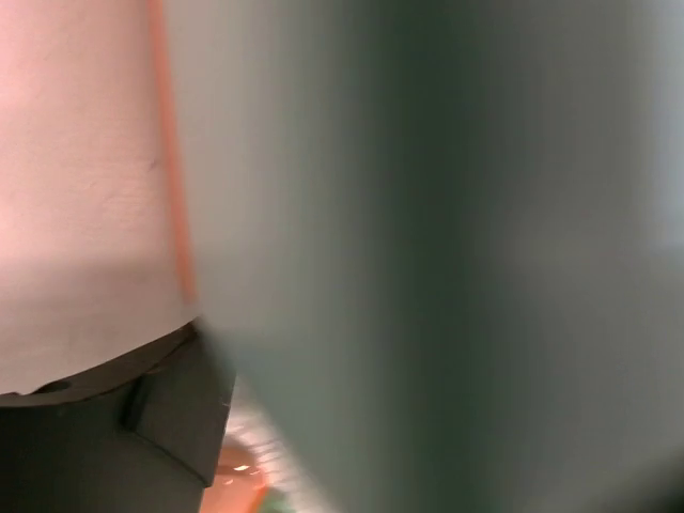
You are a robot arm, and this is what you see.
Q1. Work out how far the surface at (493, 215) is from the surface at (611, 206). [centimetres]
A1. 8.6 centimetres.

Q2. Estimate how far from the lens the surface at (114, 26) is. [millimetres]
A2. 134 millimetres.

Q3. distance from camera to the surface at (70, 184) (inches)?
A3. 5.1 inches.

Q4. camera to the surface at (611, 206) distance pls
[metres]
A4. 0.233 metres.

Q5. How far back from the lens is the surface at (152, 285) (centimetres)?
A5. 14.1 centimetres.

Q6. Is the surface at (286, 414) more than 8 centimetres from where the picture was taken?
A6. Yep.

